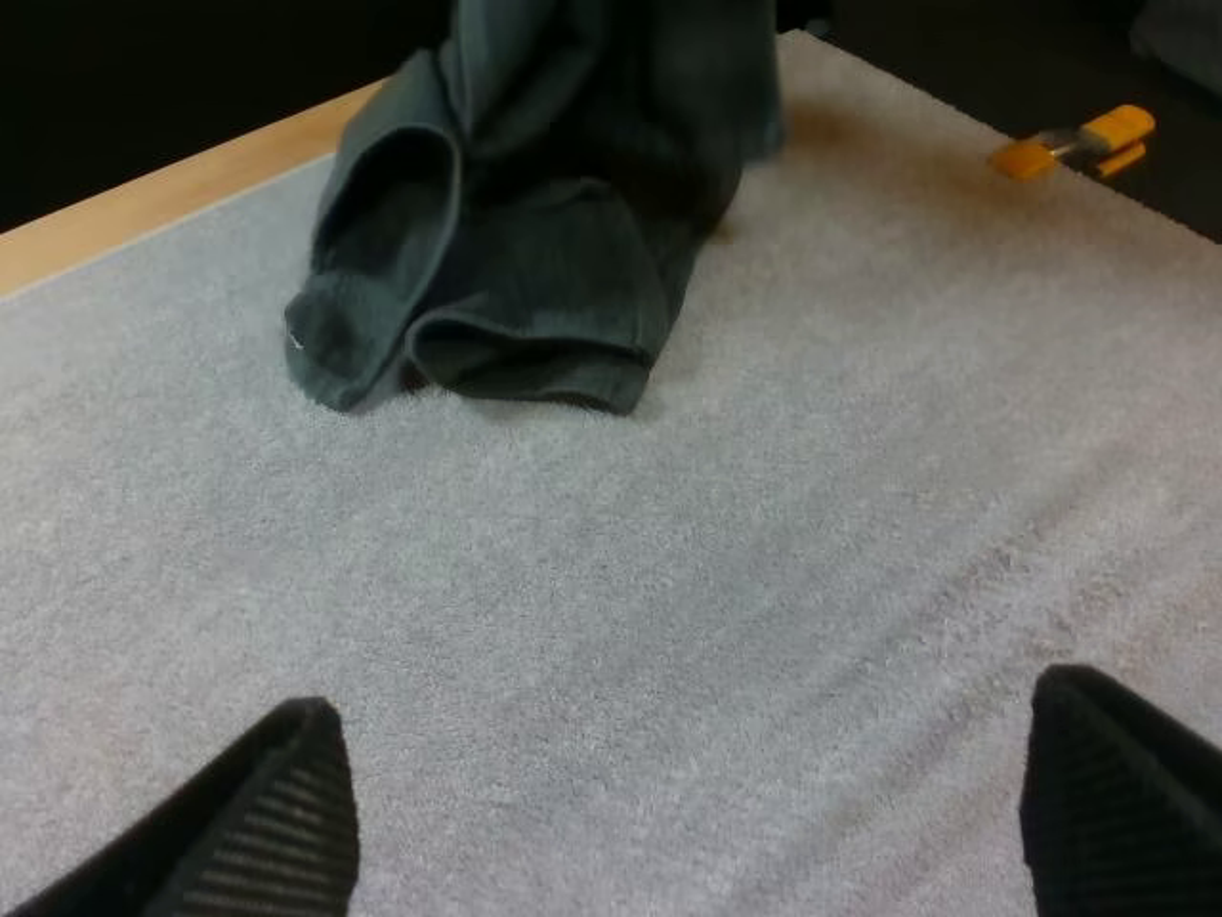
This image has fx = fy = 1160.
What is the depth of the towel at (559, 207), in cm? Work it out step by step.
Actual size ≈ 21.5 cm
Edge pixels: (319, 207), (728, 207)
Size in pixels = 728 - 319 = 409 px
Distance = focal length * actual size / size in pixels = 1160 * 21.5 / 409 = 61.0 cm
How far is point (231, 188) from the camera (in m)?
0.644
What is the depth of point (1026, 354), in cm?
58.0
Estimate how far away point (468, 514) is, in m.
0.503
